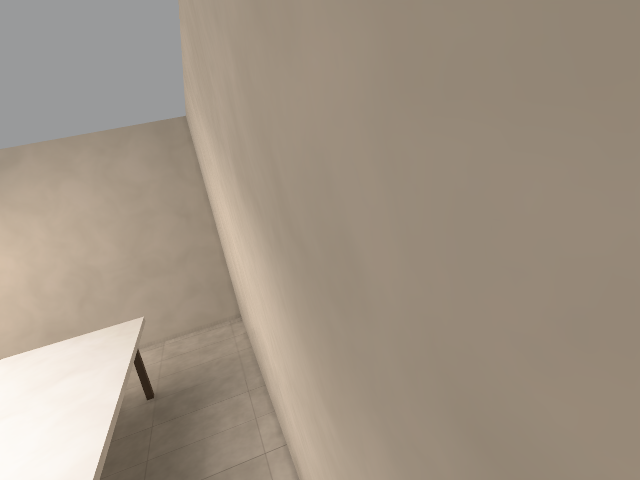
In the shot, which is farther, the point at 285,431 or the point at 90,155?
the point at 90,155

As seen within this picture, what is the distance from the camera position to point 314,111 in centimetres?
38.4

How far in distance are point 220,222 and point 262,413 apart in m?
1.546

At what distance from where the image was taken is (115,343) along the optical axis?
10.174 ft

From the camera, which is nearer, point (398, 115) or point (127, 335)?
point (398, 115)

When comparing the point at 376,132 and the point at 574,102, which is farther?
the point at 376,132

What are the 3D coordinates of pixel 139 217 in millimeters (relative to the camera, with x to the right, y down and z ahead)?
(-2044, -255, 4512)

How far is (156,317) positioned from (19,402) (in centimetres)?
225.9

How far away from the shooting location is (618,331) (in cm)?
14.2

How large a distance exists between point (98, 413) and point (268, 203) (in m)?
2.055

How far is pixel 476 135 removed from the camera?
183 millimetres

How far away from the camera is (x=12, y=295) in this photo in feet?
13.951

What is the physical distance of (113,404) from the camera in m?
2.235

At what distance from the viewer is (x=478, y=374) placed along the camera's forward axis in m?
0.235

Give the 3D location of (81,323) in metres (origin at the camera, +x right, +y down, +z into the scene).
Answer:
(-2.696, 0.944, 4.504)

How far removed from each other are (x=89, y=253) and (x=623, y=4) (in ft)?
16.572

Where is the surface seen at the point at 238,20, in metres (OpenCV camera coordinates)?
(-0.121, -0.327, 0.593)

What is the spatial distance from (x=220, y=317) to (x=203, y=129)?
3.335 metres

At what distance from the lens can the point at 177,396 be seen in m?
3.569

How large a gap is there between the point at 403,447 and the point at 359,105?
1.086 feet

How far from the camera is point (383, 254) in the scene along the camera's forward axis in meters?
0.319

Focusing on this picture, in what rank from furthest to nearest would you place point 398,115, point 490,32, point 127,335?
point 127,335, point 398,115, point 490,32

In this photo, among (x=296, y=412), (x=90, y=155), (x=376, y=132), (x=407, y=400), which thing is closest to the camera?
(x=376, y=132)
